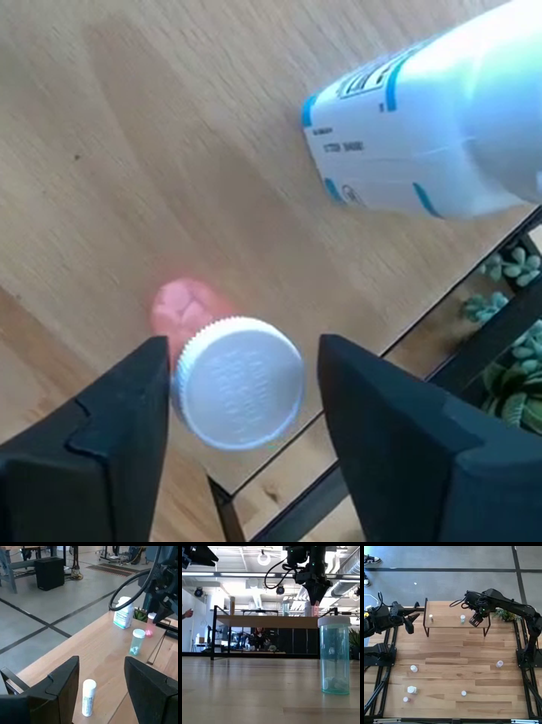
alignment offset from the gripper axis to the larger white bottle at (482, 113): 1.5 in to the right, 2.0 in up
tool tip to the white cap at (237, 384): 0.5 in
